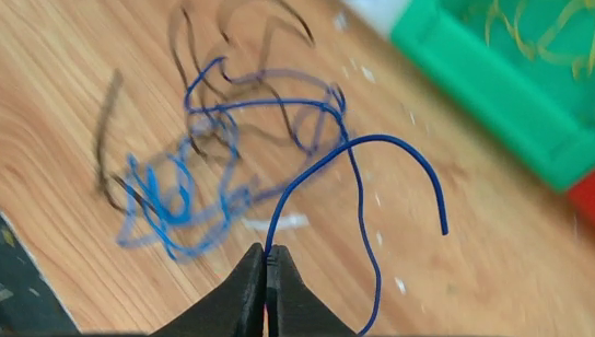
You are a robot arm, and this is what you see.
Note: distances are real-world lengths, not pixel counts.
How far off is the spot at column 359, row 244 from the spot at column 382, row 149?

6 cm

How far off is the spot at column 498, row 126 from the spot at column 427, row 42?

6 cm

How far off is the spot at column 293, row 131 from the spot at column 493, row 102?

11 cm

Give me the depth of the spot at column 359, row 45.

29 cm

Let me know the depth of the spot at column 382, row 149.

27 cm

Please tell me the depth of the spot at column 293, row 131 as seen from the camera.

27 cm

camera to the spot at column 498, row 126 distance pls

24 cm

